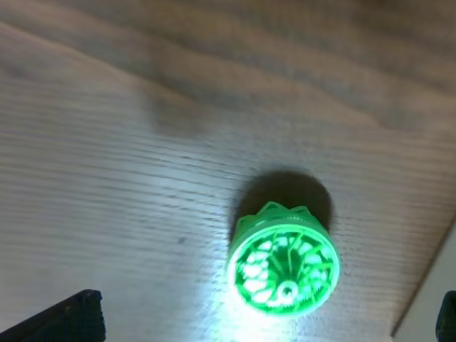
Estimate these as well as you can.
how much further does the gripper need to advance to be level with the green toy
Roughly is fine. roughly 5 centimeters
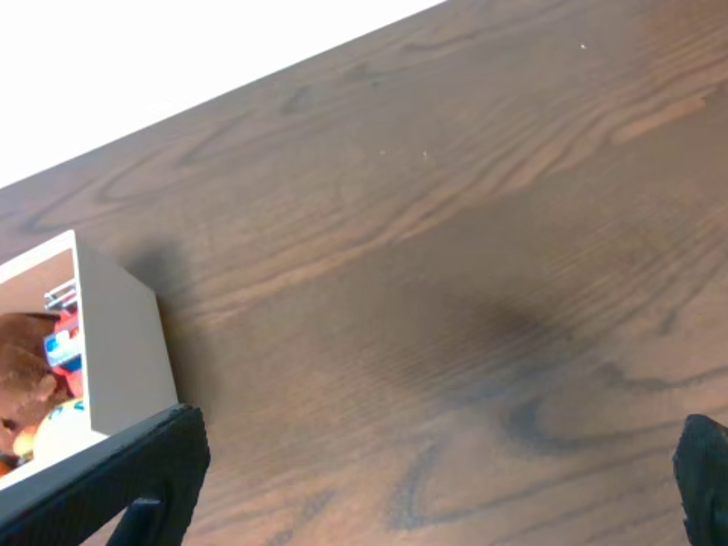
how much further does the gripper need to advance to be level with the brown plush toy
Roughly is fine. roughly 21 centimeters
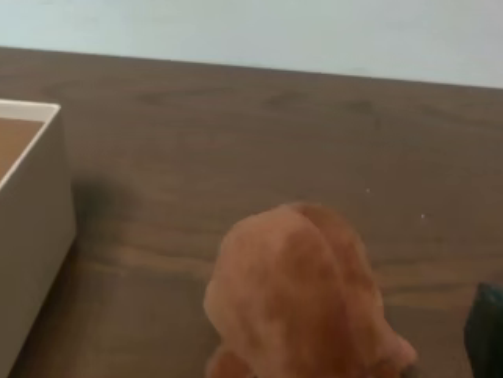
how much further does the gripper need to advance to be level with the brown plush toy
Roughly is fine. roughly 10 centimeters
